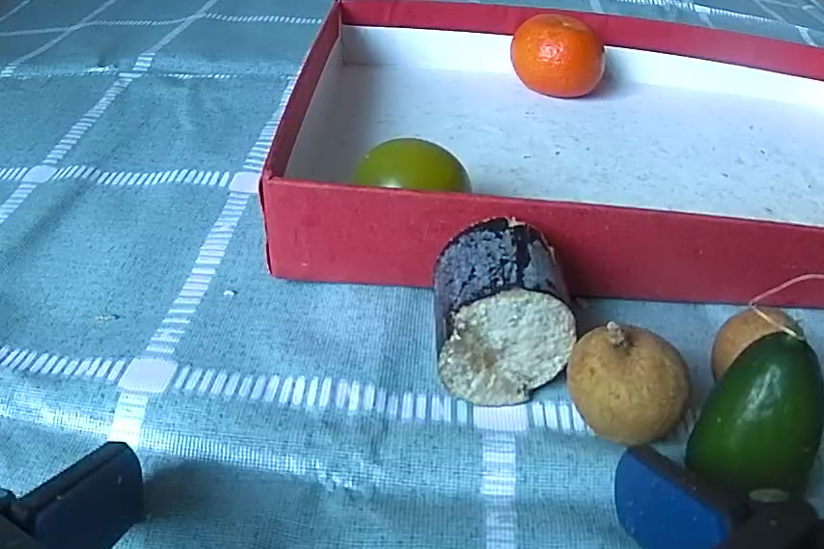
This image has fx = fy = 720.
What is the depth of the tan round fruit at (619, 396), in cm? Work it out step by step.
Physical size ≈ 2.6 cm
Edge pixels: (601, 435), (651, 333)
Size in the image = √((651 - 601)² + (435 - 333)²) = 114 px
Depth = focal length × physical size / size in the image = 720 × 2.6 / 114 = 16.4 cm
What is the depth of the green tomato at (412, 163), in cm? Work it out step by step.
Physical size ≈ 3.0 cm
Edge pixels: (362, 160), (463, 167)
Size in the image = √((463 - 362)² + (167 - 160)²) = 101 px
Depth = focal length × physical size / size in the image = 720 × 3.0 / 101 = 21.4 cm
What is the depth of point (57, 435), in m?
0.163
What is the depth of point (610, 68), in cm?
34.4
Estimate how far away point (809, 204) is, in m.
0.259
